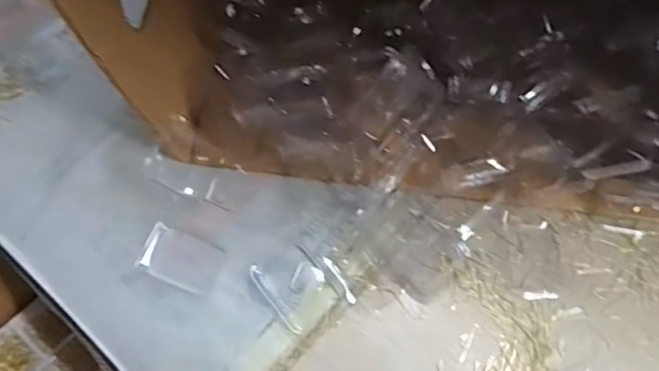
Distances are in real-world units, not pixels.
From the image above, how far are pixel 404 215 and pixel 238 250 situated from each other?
0.550ft

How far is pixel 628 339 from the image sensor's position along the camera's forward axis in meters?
0.50

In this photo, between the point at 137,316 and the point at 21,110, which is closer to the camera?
the point at 137,316

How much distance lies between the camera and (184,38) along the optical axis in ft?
1.83

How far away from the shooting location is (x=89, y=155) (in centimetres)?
60.3

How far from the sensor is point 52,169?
59.8 centimetres

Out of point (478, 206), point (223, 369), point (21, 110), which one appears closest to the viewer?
point (223, 369)

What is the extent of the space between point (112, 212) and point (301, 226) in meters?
0.20

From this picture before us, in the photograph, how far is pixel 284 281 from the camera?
540mm

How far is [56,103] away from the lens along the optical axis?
0.63m

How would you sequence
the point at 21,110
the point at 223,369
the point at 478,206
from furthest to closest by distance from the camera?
the point at 21,110 > the point at 478,206 > the point at 223,369

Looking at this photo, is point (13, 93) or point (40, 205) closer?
point (40, 205)

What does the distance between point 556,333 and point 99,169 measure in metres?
0.48

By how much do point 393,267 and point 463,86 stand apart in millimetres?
189

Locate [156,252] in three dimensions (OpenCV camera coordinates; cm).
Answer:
(-16.8, 6.5, 54.8)

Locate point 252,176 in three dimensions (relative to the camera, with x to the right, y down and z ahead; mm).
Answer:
(-79, -10, 580)

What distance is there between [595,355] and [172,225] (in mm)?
412

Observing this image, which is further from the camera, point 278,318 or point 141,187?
point 141,187

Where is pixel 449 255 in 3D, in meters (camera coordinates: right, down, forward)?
(0.115, 0.067, 0.538)

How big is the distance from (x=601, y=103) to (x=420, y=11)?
19.0 cm

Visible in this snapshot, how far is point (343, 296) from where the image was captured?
53.0cm

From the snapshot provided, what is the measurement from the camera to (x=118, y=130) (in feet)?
2.01

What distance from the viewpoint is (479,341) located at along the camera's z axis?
1.659 ft
